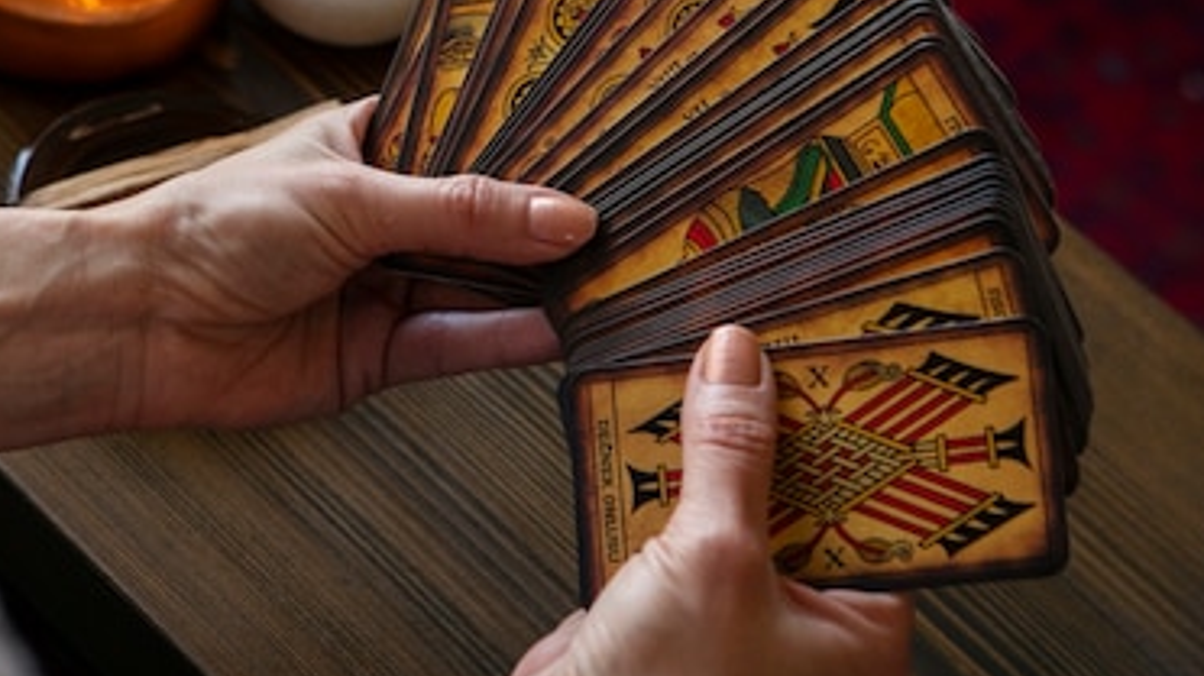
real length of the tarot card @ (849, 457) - 112 millimetres
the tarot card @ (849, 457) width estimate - 55 millimetres
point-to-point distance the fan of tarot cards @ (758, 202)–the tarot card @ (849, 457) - 67 millimetres
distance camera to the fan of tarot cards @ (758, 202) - 963 millimetres
